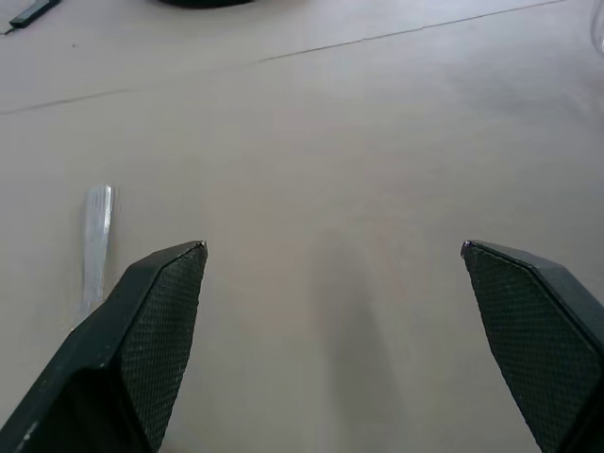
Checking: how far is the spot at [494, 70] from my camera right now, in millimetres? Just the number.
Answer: 223
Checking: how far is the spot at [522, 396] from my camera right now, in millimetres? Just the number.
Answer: 75
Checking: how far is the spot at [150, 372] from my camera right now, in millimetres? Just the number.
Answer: 65
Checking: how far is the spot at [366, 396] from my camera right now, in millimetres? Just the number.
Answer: 115
